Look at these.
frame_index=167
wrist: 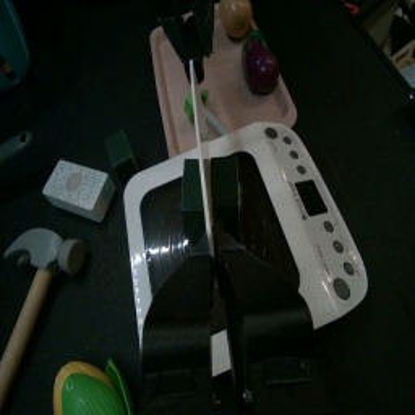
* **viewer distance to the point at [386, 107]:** 30.1 cm.
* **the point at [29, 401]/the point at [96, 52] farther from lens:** The point at [96, 52].
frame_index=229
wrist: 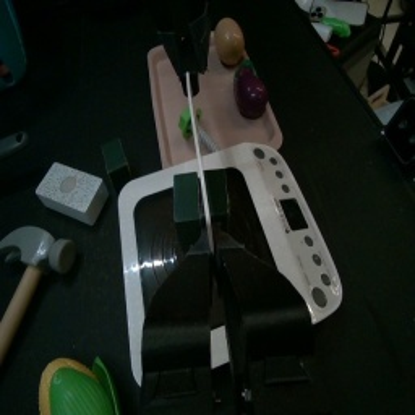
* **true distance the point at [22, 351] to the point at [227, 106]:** 33.0 cm.
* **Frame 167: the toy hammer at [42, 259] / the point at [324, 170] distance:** 30.0 cm.
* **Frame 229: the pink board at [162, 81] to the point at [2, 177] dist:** 25.0 cm.
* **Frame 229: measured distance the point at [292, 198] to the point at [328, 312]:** 8.8 cm.
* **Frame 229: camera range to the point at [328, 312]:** 20.6 cm.
